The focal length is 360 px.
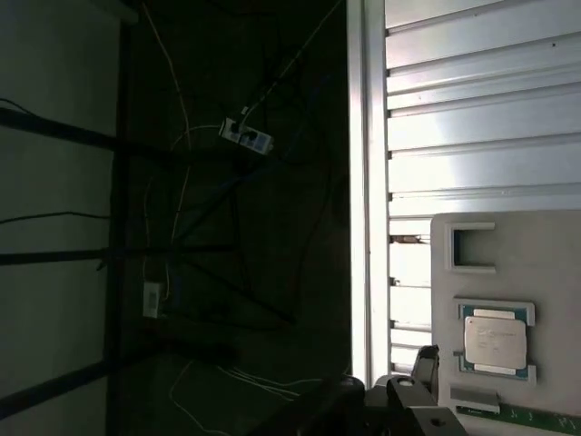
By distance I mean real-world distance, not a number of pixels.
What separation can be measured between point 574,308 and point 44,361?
1.57 meters

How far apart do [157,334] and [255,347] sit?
44.2cm

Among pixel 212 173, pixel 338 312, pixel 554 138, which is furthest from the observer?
pixel 212 173

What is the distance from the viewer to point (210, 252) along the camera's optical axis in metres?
1.30

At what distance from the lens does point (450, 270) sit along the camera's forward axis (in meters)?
0.29

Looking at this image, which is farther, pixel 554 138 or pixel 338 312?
pixel 338 312

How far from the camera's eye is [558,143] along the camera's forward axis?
0.886 feet

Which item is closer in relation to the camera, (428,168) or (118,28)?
(428,168)

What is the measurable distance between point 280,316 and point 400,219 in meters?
0.93

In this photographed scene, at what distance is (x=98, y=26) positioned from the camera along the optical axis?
4.640 ft

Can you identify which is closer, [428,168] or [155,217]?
[428,168]

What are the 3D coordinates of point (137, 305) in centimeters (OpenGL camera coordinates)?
(-60.9, -32.5, -144.2)

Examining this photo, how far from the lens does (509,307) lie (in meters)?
0.28

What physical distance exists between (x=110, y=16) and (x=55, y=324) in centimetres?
123.8

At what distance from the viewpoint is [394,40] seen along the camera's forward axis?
12.37 inches

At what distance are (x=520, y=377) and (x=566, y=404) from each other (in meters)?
0.03

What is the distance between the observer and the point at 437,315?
29.4 cm

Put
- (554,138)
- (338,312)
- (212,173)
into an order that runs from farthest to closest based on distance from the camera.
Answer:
(212,173), (338,312), (554,138)

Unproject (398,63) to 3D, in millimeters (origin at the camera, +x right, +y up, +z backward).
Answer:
(96, 142, -313)

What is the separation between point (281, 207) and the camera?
3.890ft

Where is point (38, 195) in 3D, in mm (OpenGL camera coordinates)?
(-862, 101, -1227)

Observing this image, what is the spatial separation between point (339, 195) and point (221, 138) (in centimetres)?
48.7

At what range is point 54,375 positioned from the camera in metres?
1.33
